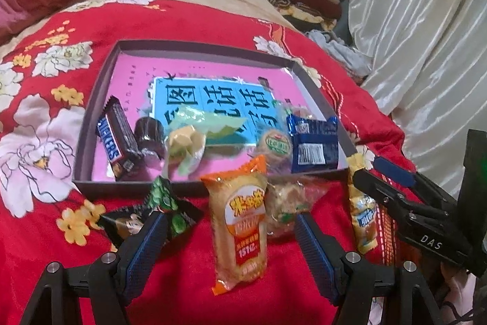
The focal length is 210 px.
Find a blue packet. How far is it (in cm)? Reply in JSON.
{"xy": [314, 139], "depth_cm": 21.3}
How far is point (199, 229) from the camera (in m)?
0.160
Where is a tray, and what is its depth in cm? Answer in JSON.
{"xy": [141, 48], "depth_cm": 25.8}
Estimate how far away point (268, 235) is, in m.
0.166
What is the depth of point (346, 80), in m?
0.449
